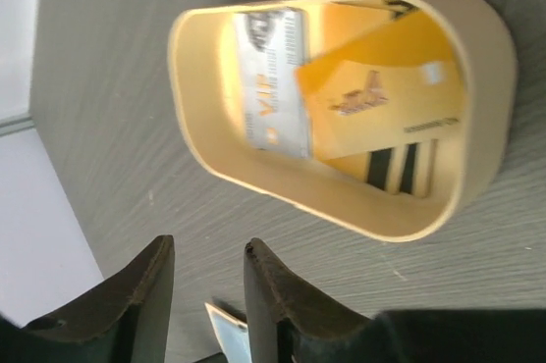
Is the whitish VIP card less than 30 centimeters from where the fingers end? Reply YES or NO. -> YES
